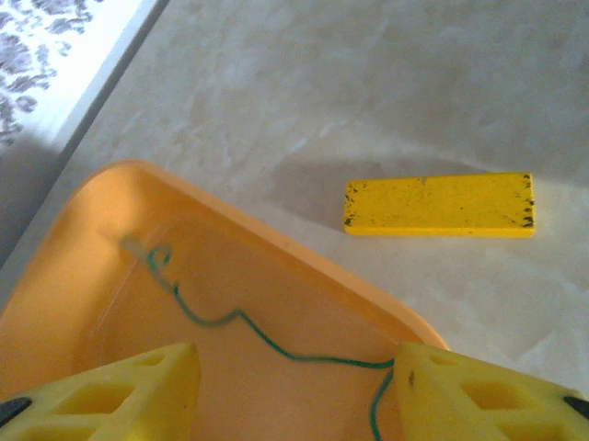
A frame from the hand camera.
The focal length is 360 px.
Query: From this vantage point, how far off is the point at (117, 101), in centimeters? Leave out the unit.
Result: 33.5
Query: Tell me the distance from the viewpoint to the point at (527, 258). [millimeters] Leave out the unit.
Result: 172
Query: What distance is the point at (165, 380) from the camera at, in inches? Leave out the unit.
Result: 2.8
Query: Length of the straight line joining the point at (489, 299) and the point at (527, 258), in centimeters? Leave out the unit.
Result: 2.7
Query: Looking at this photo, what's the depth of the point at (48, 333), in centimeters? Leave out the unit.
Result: 22.9
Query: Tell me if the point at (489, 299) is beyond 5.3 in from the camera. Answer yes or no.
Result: yes
